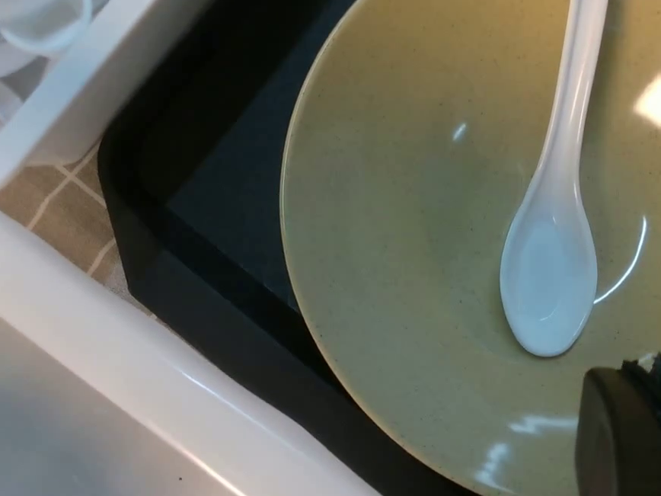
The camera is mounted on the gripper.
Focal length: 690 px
Comparing point (x=102, y=408) and point (x=480, y=399), the smaller distance from the camera belongs to point (x=480, y=399).
In terms of distance to the camera, between point (x=268, y=377) and point (x=296, y=234) the larger belongs to point (x=268, y=377).
Along the camera's viewing axis, point (x=346, y=271) is 26.0 cm out.
